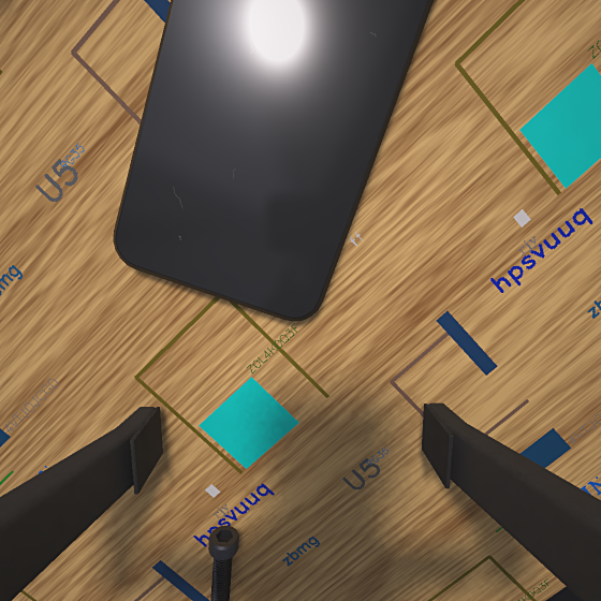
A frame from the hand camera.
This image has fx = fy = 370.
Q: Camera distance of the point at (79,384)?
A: 14.8 cm
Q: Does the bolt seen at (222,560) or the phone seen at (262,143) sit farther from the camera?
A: the bolt
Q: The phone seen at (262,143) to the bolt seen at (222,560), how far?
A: 16.2 cm
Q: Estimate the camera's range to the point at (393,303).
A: 14.2 cm
